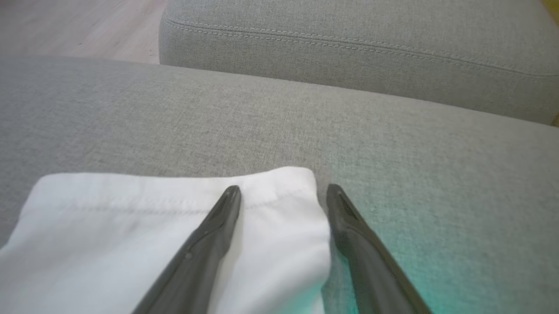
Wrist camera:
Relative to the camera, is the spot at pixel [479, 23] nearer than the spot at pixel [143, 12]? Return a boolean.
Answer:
True
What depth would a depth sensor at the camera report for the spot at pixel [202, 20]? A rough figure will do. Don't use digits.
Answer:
Twenty-five centimetres
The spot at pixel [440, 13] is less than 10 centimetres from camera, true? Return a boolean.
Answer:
False
